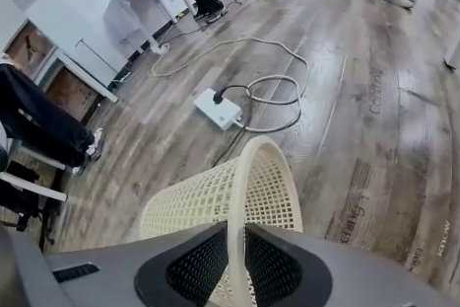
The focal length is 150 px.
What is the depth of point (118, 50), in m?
1.37
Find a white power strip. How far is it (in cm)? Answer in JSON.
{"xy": [219, 107], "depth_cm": 50.8}
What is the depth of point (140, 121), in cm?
75.7
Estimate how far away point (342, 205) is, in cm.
27.7
